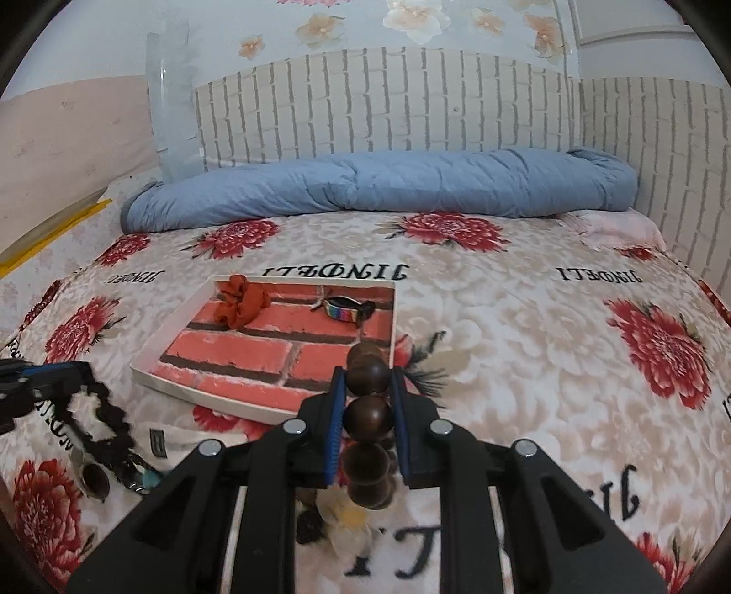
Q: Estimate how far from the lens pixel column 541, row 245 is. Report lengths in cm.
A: 58 cm
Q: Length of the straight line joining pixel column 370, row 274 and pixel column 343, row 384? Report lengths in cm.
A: 39 cm
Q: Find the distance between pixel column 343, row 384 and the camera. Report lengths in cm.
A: 11 cm
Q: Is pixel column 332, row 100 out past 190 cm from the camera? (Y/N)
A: N
